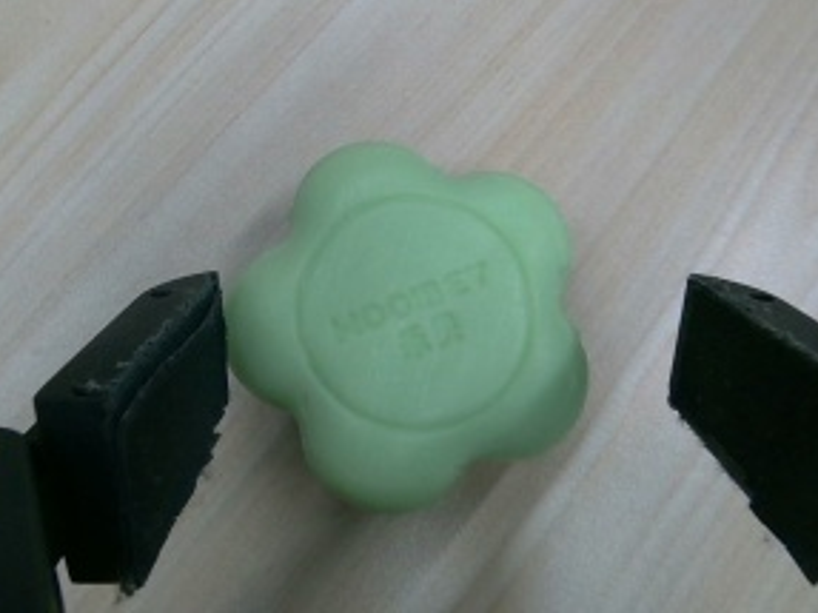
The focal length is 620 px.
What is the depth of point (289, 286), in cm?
10.1
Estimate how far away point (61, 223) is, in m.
0.135
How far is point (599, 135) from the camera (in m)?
0.146
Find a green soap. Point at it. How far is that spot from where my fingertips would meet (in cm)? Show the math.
Where the fingertips would meet: at (452, 306), depth ≈ 11.2 cm
Green soap: at (403, 335), depth ≈ 9.8 cm
Ahead = object depth - fingertip depth = 9.8 - 11.2 = -1.4 cm
Right of the fingertips ≈ -0.9 cm
Down from the fingertips ≈ 0.4 cm
Straight-line distance = √(ahead² + right² + down²) = √((-1.4)² + (-0.9)² + 0.4²) = 1.7 cm
